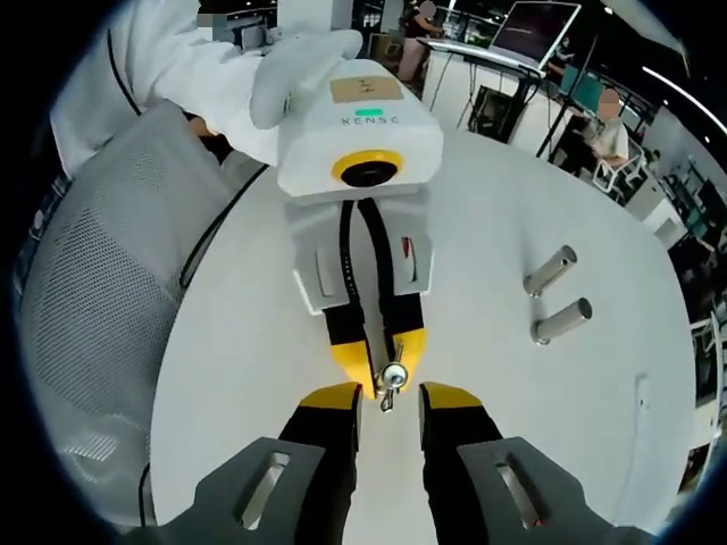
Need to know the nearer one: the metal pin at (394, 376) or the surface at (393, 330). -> The metal pin at (394, 376)
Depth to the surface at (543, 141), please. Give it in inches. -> Approx. 48.3 in
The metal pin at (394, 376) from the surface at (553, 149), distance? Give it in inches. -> Approx. 87.4 in
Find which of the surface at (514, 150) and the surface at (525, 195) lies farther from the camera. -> The surface at (514, 150)
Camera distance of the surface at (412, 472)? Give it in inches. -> Approx. 5.1 in
